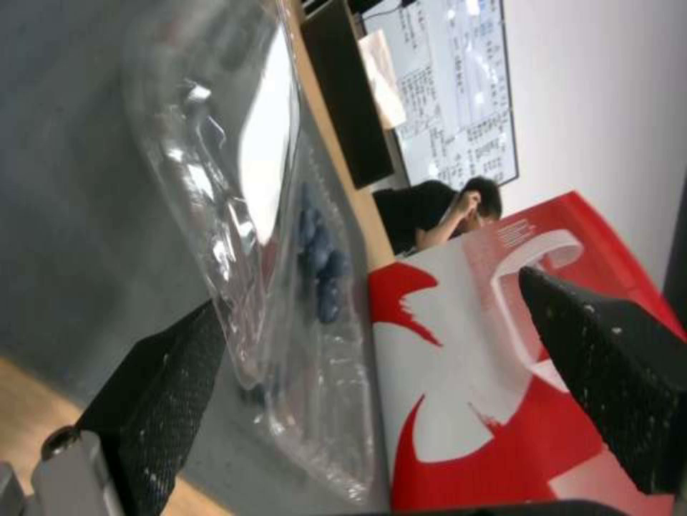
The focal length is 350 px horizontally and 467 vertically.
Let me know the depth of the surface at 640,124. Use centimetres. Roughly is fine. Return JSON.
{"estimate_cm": 259}
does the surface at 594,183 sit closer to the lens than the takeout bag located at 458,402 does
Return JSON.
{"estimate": false}
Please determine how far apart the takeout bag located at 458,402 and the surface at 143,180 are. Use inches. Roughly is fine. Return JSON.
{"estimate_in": 13}
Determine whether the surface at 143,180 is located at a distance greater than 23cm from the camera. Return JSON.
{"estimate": false}
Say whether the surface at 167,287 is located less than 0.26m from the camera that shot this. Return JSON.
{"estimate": true}
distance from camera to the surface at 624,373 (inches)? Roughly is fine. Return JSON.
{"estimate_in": 3}
